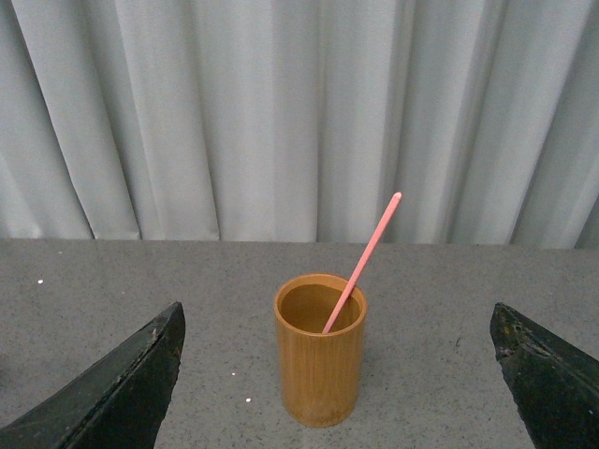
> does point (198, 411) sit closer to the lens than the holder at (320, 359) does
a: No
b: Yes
a
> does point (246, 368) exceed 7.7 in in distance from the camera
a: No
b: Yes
b
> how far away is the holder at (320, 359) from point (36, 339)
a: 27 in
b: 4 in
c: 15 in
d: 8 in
c
